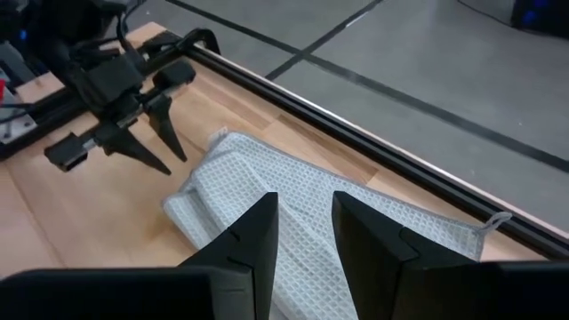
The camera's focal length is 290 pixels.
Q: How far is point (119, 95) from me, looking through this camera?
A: 0.302 meters.
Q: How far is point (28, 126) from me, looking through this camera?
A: 0.462 meters.
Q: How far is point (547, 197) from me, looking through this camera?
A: 1.239 meters.
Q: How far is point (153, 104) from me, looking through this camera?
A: 0.343 meters.
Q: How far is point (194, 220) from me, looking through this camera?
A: 0.352 meters.
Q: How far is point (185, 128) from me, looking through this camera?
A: 0.459 meters.
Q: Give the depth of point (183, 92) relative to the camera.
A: 0.515 meters.
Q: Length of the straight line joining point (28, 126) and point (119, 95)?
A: 0.288 meters.
